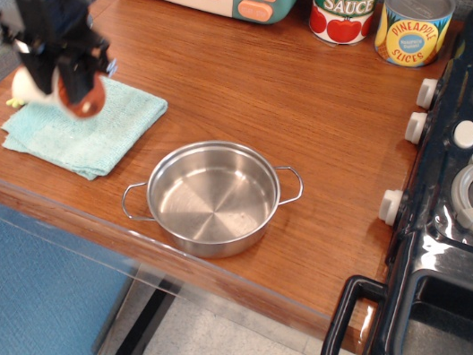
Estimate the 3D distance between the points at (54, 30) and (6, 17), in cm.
5.3
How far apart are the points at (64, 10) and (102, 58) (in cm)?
4.5
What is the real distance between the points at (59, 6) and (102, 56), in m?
0.047
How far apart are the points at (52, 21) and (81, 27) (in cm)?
2.3
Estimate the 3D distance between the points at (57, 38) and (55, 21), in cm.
1.2
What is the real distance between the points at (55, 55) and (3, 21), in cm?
4.6
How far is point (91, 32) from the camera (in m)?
0.408
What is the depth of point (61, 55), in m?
0.423
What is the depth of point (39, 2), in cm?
38.2
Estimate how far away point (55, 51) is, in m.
0.423
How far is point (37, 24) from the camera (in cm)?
40.0
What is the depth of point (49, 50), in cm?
42.5
